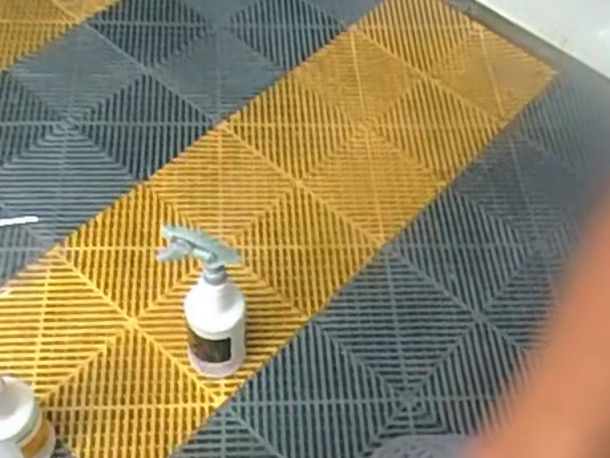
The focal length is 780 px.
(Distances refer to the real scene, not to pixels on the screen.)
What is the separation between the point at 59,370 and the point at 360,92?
0.76 metres

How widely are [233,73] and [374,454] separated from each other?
0.79 m

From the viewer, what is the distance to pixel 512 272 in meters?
1.31

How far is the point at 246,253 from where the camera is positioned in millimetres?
1284

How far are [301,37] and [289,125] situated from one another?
0.826 ft

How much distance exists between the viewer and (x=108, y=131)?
4.734ft

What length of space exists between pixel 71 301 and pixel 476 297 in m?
0.65

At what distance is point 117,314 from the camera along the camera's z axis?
1219 millimetres

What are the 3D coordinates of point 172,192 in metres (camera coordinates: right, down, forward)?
(-0.232, -0.064, 1.360)

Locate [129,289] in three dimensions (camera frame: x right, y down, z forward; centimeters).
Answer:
(-28.1, 9.7, 124.2)

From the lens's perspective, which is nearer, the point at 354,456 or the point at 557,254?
the point at 354,456

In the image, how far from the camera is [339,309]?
4.089 feet

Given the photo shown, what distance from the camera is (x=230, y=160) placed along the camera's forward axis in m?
1.41

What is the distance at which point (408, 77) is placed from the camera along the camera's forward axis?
60.78 inches

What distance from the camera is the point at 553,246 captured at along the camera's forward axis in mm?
1334

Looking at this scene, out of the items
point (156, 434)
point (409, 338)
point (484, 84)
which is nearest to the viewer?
point (156, 434)

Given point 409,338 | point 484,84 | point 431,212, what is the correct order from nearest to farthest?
point 409,338, point 431,212, point 484,84

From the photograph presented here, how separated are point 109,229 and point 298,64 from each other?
52.0 centimetres

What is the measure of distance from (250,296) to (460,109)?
0.57 meters

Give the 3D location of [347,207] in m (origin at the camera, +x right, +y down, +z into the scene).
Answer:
(0.074, -0.038, 1.366)

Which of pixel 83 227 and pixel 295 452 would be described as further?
pixel 83 227

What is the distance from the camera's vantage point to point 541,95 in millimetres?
1517
